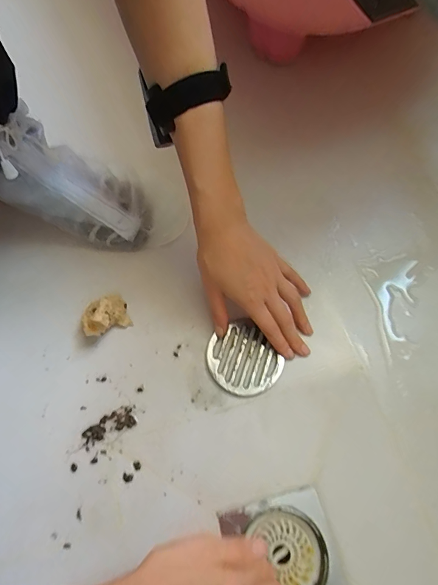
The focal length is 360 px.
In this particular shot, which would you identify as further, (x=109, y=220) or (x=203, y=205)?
(x=109, y=220)

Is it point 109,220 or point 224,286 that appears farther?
point 109,220

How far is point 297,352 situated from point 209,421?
0.384 feet

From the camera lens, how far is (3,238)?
0.482 meters

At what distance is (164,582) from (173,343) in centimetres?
21.2

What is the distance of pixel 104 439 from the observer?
365 mm

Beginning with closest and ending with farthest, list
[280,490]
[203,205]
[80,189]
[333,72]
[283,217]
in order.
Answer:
1. [203,205]
2. [280,490]
3. [80,189]
4. [333,72]
5. [283,217]

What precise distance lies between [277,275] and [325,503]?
0.226 m

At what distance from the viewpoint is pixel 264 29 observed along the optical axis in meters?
0.528

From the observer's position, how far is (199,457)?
0.363m

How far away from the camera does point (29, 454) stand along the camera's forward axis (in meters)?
0.366

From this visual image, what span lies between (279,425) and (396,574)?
158mm

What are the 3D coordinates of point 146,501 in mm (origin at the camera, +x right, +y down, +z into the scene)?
(-69, 199, 348)

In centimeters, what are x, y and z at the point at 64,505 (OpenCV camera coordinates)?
(-14.7, 20.3, 34.8)

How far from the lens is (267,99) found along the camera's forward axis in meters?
0.785

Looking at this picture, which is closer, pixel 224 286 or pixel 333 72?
pixel 224 286

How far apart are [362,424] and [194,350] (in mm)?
191

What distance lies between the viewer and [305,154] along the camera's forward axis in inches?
30.85

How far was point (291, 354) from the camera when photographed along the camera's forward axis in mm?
389

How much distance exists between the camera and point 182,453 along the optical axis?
363 mm

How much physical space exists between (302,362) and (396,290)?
147 mm

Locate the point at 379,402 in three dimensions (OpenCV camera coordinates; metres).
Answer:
(0.169, 0.115, 0.382)

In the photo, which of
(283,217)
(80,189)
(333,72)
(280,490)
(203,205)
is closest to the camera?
(203,205)
